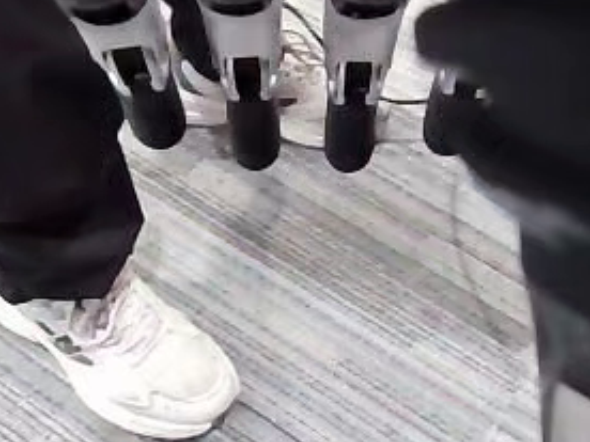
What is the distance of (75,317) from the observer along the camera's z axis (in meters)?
0.508

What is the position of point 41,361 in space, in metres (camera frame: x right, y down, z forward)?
(-0.229, 0.129, 0.586)

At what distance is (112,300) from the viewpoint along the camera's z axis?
0.516 metres

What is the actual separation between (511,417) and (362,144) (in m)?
0.473

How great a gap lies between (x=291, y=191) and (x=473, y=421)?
315 millimetres

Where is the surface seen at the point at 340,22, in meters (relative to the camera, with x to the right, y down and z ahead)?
(0.011, -0.044, 0.154)

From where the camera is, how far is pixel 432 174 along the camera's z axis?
758mm

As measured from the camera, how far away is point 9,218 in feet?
1.357

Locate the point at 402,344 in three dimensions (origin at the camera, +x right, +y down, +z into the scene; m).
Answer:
(0.106, 0.121, 0.617)

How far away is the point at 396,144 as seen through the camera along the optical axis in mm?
784

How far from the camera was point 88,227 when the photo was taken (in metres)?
0.447

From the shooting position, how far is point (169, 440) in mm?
546

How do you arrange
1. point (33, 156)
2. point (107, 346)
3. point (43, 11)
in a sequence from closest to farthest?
1. point (43, 11)
2. point (33, 156)
3. point (107, 346)

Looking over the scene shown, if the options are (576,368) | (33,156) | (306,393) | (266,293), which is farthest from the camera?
(266,293)

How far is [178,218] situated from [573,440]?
0.637 metres

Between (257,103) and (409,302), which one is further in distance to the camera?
(409,302)

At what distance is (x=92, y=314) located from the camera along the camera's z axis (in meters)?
0.509

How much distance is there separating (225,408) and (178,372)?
0.168ft

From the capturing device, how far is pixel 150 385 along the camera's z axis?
519mm

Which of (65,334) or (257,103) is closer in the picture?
(257,103)

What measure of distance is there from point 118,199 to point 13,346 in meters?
0.233

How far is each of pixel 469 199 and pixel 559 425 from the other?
2.231 ft

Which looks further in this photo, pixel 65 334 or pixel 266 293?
pixel 266 293
